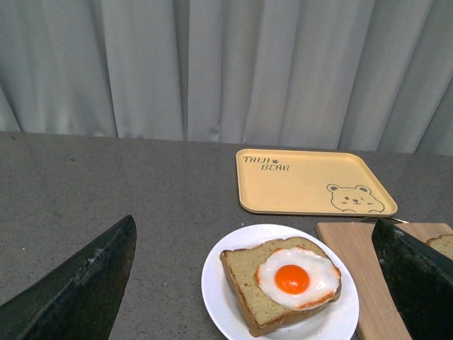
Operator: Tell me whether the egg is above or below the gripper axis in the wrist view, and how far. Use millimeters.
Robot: 201 mm down
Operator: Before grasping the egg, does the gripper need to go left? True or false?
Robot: false
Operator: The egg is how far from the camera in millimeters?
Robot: 328 mm
